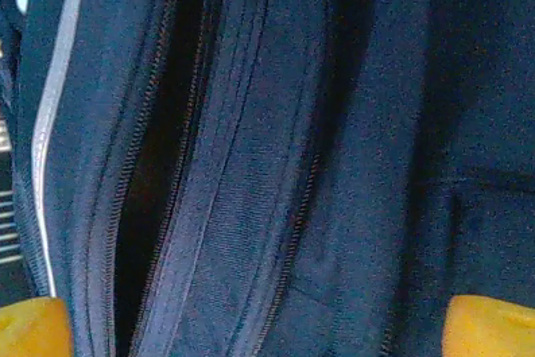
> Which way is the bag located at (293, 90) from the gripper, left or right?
That's right.
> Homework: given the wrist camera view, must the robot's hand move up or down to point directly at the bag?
Move the hand up.
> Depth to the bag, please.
Approximately 14.0 centimeters.
